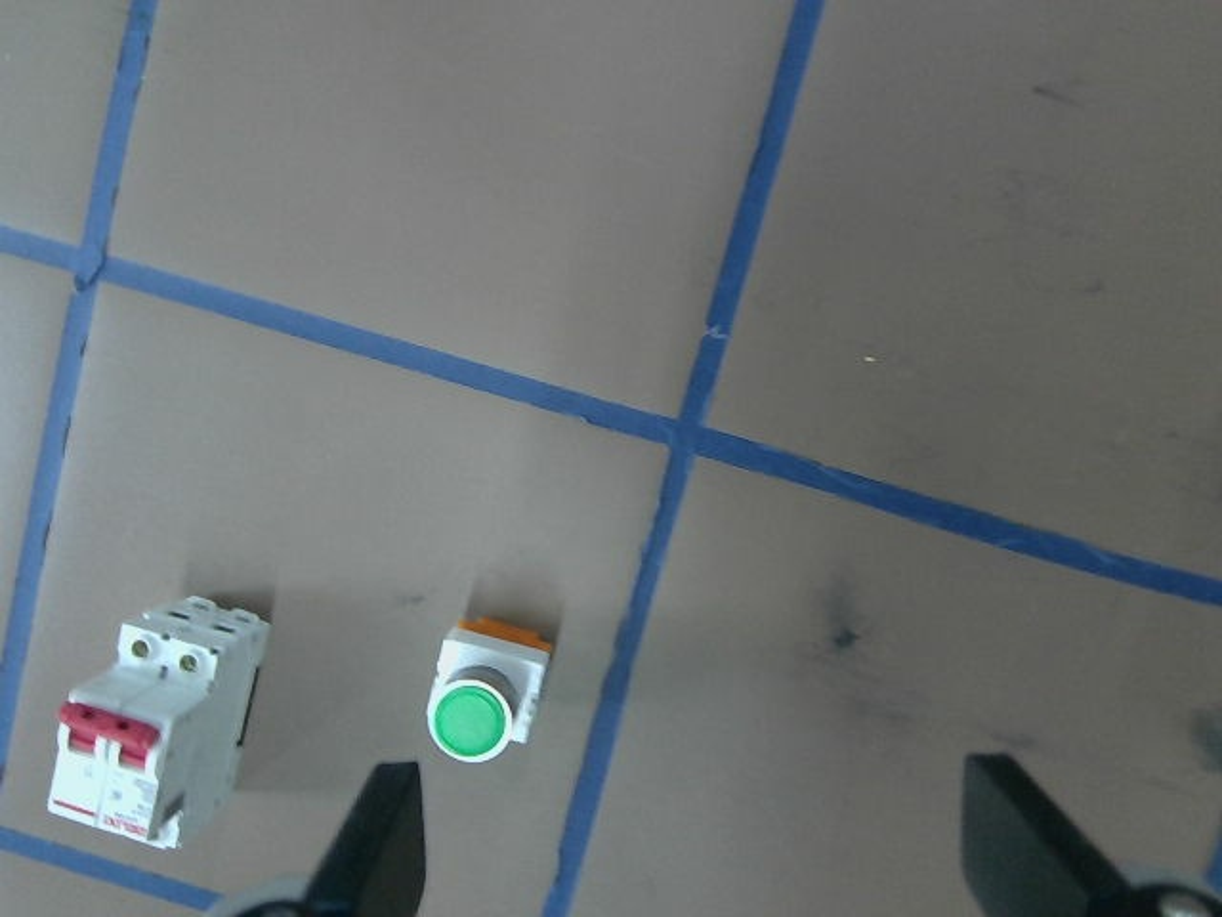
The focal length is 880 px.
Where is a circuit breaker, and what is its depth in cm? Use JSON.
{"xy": [147, 719], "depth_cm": 28.2}
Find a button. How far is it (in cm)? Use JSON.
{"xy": [485, 698], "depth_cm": 28.5}
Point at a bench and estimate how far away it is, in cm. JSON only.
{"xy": [917, 228], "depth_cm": 32.1}
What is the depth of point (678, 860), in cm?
34.9
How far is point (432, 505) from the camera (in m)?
0.340
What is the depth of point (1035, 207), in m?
0.318
